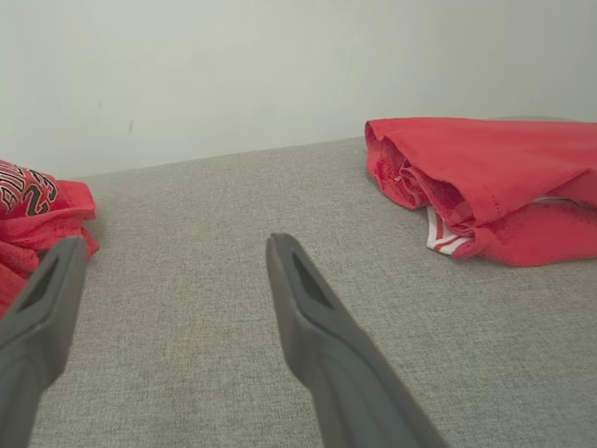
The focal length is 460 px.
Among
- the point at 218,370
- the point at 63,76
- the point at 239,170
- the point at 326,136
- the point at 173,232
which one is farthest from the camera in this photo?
the point at 326,136

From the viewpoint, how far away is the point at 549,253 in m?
0.27

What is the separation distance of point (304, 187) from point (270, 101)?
0.860 feet

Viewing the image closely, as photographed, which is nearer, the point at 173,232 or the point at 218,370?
the point at 218,370

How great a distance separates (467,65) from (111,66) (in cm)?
43.4

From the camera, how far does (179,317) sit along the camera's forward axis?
23.6cm

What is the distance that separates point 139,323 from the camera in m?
0.23

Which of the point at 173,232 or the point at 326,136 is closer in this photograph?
the point at 173,232

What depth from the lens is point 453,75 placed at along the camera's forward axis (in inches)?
23.95

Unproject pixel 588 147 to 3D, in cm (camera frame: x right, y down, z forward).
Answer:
(17.4, -4.6, 31.8)

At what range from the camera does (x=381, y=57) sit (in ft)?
1.91

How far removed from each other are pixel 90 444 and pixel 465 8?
1.939ft

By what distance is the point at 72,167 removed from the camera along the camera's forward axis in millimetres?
580

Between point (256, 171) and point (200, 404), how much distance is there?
9.43 inches

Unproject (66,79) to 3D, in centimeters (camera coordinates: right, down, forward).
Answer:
(-28.9, -18.6, 52.7)

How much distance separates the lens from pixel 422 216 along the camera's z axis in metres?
0.32

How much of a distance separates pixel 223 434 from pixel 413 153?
232 millimetres

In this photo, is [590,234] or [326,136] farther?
[326,136]

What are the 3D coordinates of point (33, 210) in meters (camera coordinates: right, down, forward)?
(-0.168, -0.009, 0.263)

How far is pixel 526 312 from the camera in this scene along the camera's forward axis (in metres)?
0.24

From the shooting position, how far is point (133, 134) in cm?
57.5

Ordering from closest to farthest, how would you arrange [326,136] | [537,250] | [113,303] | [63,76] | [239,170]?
[113,303] → [537,250] → [239,170] → [63,76] → [326,136]

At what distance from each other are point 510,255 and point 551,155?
81 mm
